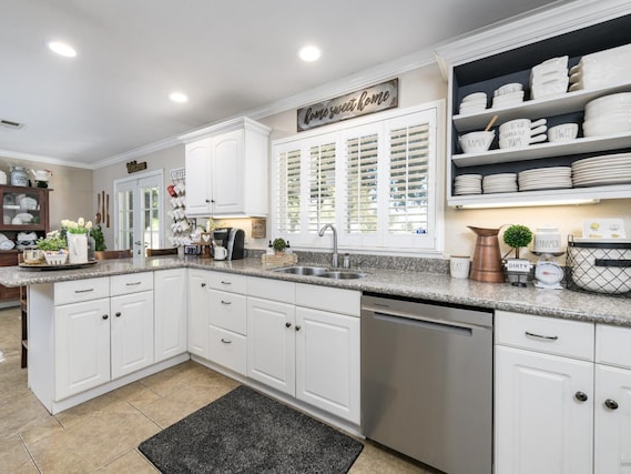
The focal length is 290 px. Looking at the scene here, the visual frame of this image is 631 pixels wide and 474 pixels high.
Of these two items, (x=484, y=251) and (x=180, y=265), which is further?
(x=180, y=265)

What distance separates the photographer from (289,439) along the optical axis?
1716 mm

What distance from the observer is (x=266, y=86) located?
2611 mm

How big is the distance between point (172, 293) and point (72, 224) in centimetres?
91

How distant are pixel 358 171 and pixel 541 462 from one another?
1970 mm

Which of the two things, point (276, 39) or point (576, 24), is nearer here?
point (576, 24)

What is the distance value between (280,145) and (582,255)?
7.91ft

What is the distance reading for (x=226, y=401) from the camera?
2081mm

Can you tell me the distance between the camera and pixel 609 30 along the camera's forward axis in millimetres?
1483

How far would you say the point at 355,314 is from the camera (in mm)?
1711

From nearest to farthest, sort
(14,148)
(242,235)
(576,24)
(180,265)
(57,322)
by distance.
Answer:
(576,24)
(57,322)
(180,265)
(242,235)
(14,148)

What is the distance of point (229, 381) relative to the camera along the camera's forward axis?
2.37 m

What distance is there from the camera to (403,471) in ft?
5.02

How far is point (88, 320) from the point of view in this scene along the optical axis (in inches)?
77.9

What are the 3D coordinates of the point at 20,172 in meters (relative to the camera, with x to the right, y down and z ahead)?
(-4.74, -1.03, 4.52)

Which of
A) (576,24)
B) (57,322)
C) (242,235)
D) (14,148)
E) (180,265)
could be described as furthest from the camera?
(14,148)

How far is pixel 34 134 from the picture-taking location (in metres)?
3.83

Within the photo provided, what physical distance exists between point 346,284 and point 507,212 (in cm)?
114

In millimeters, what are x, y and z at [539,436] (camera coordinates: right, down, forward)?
(922, 824, 1249)

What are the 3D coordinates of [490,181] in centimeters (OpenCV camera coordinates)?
(102, -33, 176)

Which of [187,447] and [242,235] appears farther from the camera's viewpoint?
[242,235]

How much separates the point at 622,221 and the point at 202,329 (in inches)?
112

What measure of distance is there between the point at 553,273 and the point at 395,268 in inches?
37.5
